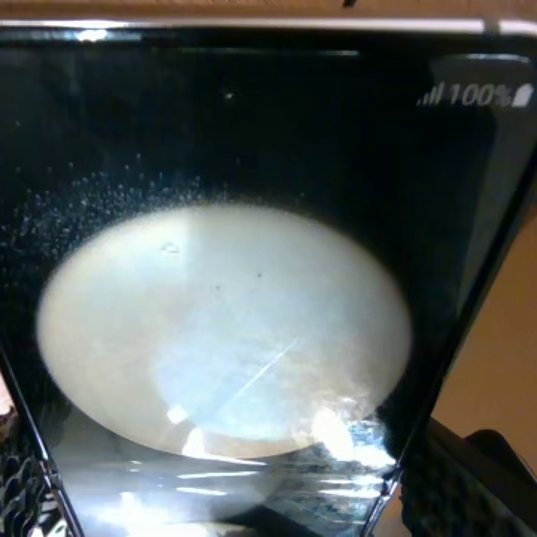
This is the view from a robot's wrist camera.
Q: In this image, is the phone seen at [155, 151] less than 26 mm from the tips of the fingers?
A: nope
